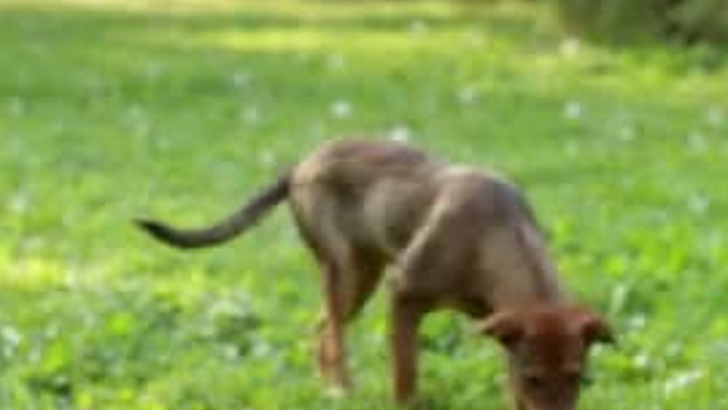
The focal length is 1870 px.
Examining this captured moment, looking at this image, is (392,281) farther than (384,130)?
No

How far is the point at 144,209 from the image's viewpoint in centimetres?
920

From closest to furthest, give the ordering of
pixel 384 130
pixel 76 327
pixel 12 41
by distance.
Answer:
pixel 76 327 < pixel 384 130 < pixel 12 41

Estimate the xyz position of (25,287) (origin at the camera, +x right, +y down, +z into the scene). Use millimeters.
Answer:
(-1348, 325, 7612)

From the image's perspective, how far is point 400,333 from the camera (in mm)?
5652

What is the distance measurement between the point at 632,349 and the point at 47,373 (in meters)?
1.95

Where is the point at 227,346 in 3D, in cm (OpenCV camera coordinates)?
(-47, 49, 659)

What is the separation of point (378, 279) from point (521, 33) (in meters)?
10.5

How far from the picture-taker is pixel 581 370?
523 cm

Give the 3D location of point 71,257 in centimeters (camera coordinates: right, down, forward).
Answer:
(-125, 22, 818)

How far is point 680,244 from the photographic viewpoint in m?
7.65

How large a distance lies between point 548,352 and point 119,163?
19.4 ft

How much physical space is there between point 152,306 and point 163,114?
5759 millimetres

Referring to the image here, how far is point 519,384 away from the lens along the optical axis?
529 centimetres

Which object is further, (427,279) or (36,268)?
(36,268)

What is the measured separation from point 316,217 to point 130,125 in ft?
21.1

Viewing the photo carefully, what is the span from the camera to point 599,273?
23.9ft

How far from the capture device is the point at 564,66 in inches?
548

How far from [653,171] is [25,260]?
3.21 meters

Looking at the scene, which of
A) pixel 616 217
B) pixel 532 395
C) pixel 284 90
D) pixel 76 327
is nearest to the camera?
pixel 532 395

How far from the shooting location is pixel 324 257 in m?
6.04

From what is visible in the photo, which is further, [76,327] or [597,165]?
[597,165]

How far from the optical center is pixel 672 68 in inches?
525
